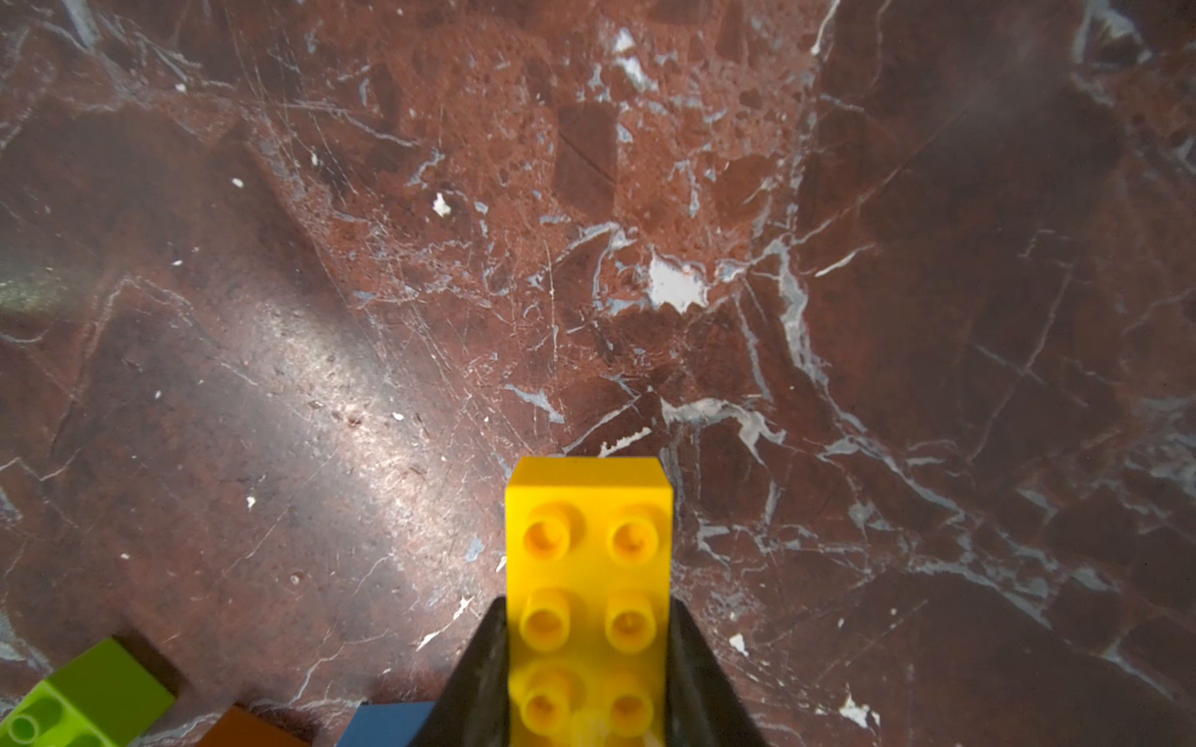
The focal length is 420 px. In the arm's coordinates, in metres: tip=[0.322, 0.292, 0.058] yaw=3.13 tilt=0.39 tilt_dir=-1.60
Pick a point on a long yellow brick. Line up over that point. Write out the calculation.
Long yellow brick: pixel (587, 537)
Spot straight below the gripper: (587, 615)
Error right in the image ~ 0.000 m
Error up in the image ~ 0.022 m
Image right, in the arm's axes = (cos(yaw), sin(yaw)) = (cos(3.13), sin(3.13)) = (-1.000, 0.012)
Image up, in the arm's axes = (-sin(yaw), cos(yaw)) = (-0.012, -1.000)
Move = error right * image right + error up * image up = 0.000 * (-1.000, 0.012) + 0.022 * (-0.012, -1.000) = (0.000, -0.022) m
Goal = tip + move = (0.322, 0.292) + (0.000, -0.022) = (0.322, 0.270) m
Length of the move = sqrt(0.000**2 + (-0.022)**2) = 0.022 m
Lined up to begin with (within 0.02 m)? 0.022 >= 0.02, so no
